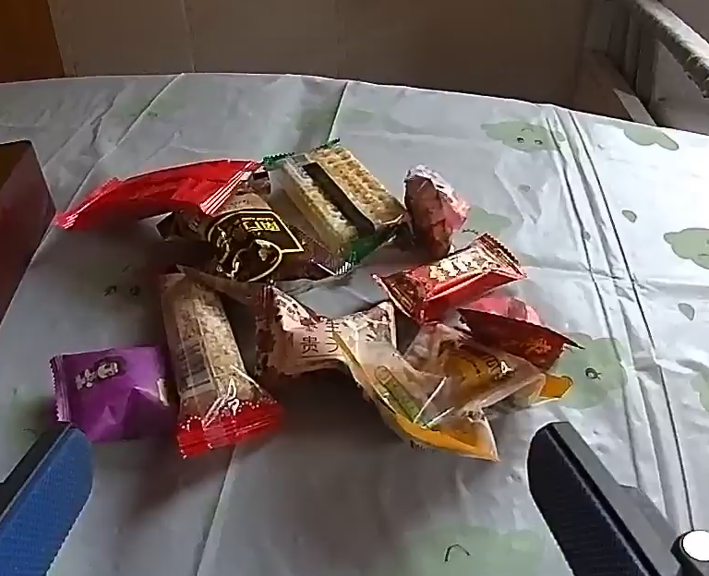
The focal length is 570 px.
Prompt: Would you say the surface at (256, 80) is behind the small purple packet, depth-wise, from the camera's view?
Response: yes

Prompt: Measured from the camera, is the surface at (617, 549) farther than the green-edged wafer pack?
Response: no

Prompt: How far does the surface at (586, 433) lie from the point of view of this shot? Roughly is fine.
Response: about 9 inches

